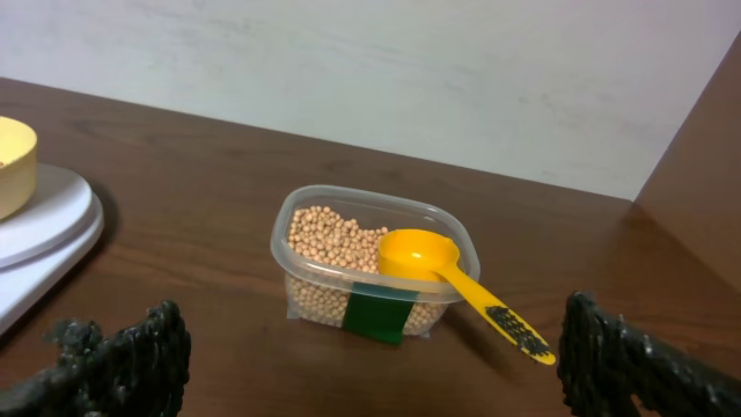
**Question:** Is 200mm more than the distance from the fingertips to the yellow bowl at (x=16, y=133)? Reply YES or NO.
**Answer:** NO

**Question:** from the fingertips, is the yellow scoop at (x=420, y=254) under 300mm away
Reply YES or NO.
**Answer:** YES

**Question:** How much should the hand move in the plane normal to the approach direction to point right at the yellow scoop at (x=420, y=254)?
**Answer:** 41mm right, 84mm down

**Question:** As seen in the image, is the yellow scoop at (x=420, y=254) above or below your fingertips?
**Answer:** above

